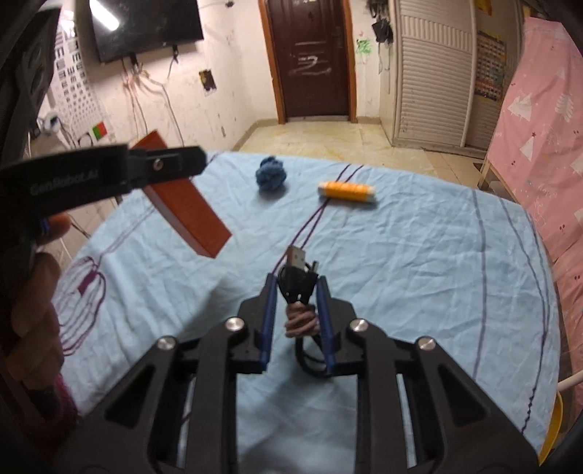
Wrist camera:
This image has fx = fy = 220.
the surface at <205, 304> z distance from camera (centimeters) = 16
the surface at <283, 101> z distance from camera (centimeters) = 226
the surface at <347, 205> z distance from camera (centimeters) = 22
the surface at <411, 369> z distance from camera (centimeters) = 6
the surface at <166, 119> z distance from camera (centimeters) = 108
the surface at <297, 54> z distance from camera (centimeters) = 187
